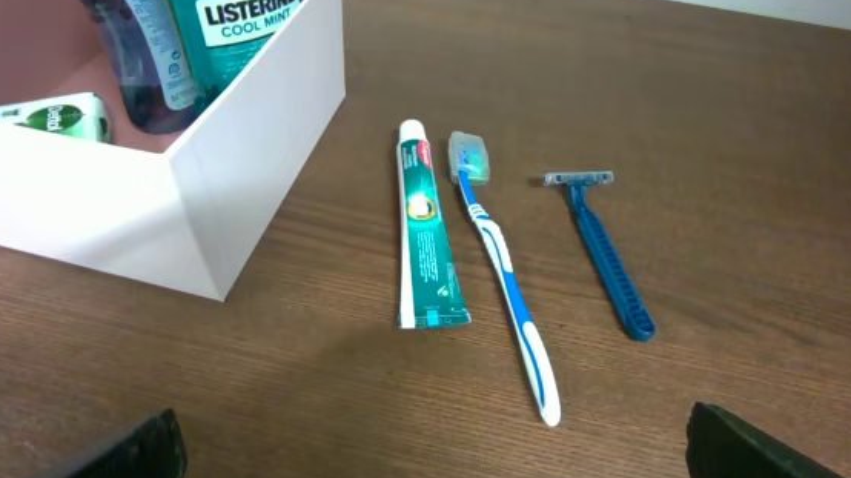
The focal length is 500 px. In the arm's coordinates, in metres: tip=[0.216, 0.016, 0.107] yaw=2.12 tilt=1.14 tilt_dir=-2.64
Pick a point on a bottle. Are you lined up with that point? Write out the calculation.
Bottle: at (231, 9)
Going straight down, the gripper lands: below the image
Gap right in the image ~ -0.095 m
Gap up in the image ~ 0.220 m
Image right, in the arm's axes = (cos(yaw), sin(yaw)) = (cos(2.12), sin(2.12)) = (-0.522, 0.853)
Image up, in the arm's axes = (-sin(yaw), cos(yaw)) = (-0.853, -0.522)
Move = gap right * image right + gap up * image up = -0.095 * (-0.522, 0.853) + 0.220 * (-0.853, -0.522) = (-0.138, -0.196) m
Target = tip + move = (0.216, 0.016) + (-0.138, -0.196) = (0.078, -0.180) m
Length of the move = sqrt((-0.138)**2 + (-0.196)**2) = 0.240 m
Lined up (within 0.02 m)? 0.240 >= 0.02, so no
